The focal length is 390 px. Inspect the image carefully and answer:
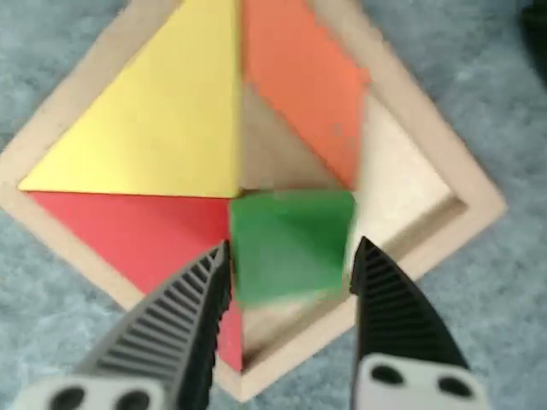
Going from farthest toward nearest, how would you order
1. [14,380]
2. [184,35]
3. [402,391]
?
1. [14,380]
2. [184,35]
3. [402,391]

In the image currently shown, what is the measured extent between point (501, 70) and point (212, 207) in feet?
0.323

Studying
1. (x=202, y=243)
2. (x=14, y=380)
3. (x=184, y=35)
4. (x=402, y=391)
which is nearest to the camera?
(x=402, y=391)

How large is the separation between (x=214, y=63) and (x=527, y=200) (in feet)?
0.367

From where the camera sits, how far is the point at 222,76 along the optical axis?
0.112m

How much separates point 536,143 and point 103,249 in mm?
147

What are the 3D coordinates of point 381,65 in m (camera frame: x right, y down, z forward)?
(0.031, -0.041, 0.111)

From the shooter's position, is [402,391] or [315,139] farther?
[315,139]

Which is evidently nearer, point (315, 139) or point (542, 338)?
point (315, 139)

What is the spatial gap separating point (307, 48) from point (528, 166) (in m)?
0.083

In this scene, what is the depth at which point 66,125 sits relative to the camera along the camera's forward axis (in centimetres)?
11.8

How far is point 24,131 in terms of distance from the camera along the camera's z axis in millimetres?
119

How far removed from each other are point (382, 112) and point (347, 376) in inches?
4.12

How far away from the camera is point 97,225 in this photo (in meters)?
0.128

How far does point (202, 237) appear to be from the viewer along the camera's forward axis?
12.9 cm

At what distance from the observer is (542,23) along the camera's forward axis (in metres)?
0.106

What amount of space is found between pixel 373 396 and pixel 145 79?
100mm

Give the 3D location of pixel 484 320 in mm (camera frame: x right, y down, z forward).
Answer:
(81, 43, 148)

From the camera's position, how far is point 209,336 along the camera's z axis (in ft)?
0.310

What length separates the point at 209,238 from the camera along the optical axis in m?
0.129

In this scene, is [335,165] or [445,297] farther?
[445,297]

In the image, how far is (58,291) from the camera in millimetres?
145

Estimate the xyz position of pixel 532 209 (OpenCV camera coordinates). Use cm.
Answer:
(8.9, 0.1, 13.2)
